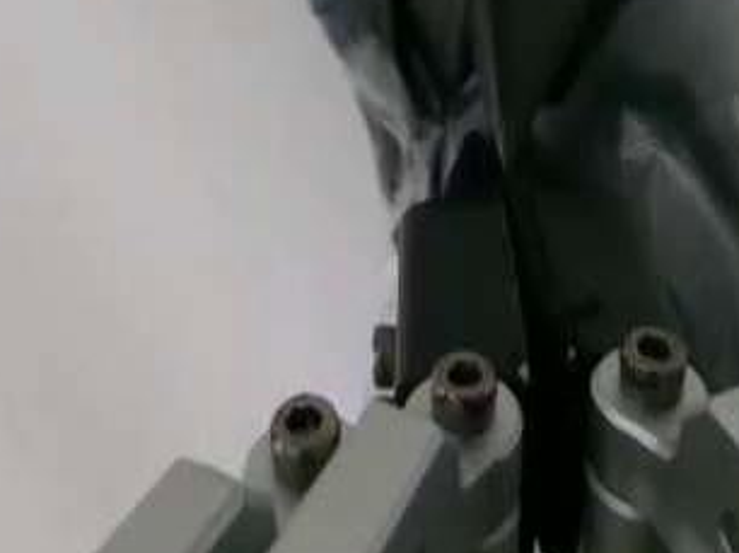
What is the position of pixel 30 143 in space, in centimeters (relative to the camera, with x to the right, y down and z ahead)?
(-12.1, -3.6, 28.2)

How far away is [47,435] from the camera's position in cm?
34.9

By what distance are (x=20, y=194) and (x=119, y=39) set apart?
0.083 m

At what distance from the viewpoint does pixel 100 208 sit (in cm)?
27.4

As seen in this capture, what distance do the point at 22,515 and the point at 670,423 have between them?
1.195 feet

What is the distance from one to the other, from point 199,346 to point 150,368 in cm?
2.9

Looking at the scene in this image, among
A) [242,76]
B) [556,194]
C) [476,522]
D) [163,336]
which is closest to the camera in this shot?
[476,522]

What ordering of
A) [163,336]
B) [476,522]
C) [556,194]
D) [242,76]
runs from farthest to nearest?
[163,336] > [242,76] > [556,194] > [476,522]

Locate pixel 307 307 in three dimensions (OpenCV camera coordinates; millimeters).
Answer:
(-18, 6, 239)

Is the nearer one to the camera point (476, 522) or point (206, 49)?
point (476, 522)

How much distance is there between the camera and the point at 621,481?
0.090m

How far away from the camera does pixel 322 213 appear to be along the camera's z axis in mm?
223

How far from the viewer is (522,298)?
0.354ft

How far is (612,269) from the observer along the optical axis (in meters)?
0.106

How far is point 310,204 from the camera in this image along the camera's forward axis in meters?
0.223

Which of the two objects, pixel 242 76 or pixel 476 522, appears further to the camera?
pixel 242 76

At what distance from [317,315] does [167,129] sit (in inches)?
2.51

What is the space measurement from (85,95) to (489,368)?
204mm

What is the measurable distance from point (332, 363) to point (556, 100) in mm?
133

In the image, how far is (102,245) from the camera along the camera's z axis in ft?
0.923

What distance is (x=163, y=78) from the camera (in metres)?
0.237

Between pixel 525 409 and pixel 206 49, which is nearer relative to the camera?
pixel 525 409

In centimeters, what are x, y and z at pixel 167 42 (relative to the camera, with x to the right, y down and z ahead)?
(-6.0, -5.2, 23.0)
